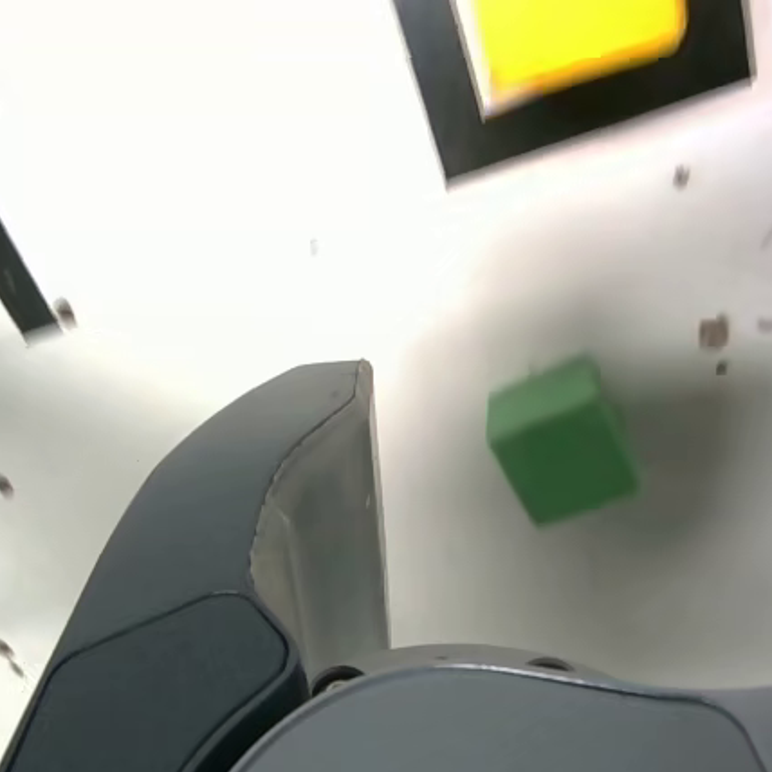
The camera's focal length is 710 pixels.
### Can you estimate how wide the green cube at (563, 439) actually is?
The green cube at (563, 439): about 4.1 cm.

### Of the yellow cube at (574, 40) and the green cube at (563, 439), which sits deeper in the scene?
That would be the green cube.

